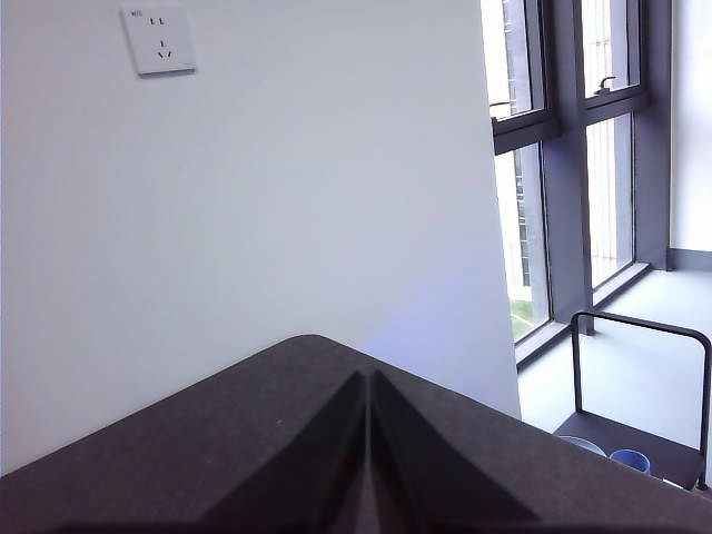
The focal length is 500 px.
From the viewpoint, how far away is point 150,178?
73.3cm

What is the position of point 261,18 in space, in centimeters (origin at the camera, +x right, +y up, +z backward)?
(-16.3, 39.0, -79.7)

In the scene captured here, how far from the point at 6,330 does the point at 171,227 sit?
24.9 centimetres

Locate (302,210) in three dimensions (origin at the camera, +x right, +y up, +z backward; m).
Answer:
(-0.114, 0.099, -0.901)

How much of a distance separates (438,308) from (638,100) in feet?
5.556

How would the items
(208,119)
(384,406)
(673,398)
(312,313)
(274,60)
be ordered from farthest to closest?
(673,398) → (312,313) → (274,60) → (208,119) → (384,406)

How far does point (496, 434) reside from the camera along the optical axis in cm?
57.9

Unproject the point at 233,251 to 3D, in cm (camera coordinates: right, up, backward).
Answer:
(-21.9, 2.3, -83.1)

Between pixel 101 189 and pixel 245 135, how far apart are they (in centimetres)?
23.0

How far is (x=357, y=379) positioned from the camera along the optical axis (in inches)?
4.71

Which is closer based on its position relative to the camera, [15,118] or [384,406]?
[384,406]

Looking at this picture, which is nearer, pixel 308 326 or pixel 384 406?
pixel 384 406

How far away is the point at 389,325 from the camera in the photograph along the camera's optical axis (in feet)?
3.580

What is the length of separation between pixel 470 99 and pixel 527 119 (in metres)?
0.754

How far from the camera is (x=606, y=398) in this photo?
1697 mm

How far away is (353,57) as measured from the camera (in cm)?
91.9

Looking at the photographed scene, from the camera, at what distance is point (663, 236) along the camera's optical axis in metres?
2.439

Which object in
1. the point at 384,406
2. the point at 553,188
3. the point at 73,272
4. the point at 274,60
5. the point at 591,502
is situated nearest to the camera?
the point at 384,406

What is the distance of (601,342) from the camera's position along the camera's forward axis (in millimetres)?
2033

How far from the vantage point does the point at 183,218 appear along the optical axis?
770mm

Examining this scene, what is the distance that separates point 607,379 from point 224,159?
5.173 ft

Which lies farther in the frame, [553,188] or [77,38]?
[553,188]

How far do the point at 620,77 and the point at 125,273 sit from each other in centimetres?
230.3
